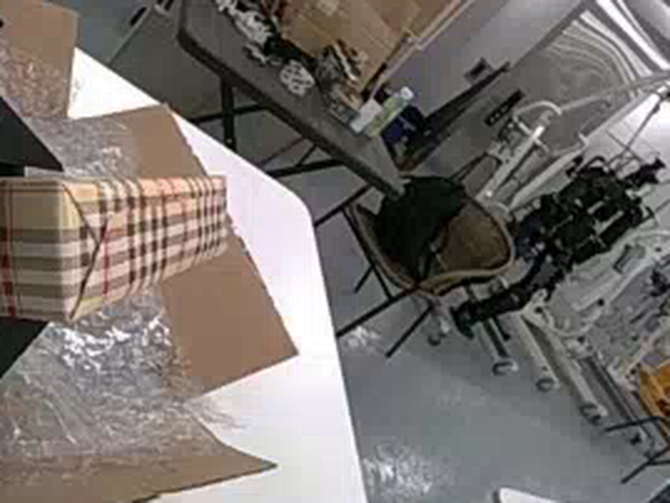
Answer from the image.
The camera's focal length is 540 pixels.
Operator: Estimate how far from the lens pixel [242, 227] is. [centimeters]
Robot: 68.2
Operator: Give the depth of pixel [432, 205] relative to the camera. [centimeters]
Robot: 205.7
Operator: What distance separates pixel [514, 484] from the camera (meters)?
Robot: 2.688
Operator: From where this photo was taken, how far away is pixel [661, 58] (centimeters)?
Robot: 458.0
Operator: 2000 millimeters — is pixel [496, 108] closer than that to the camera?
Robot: Nope.
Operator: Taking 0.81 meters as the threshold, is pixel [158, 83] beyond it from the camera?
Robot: Yep.
